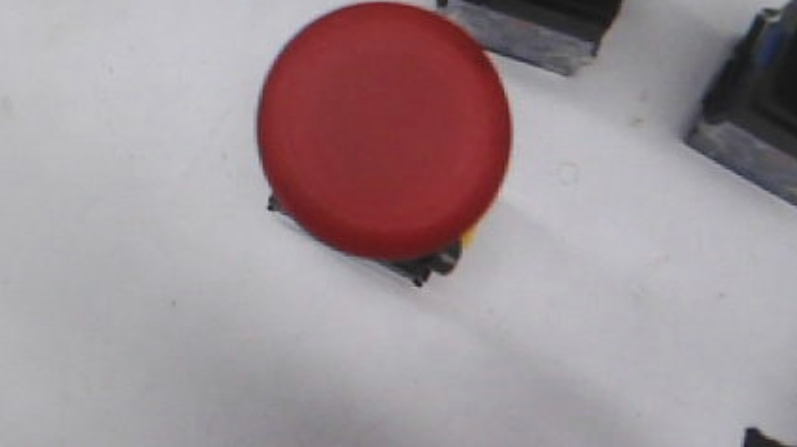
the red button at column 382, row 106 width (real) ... 38 mm
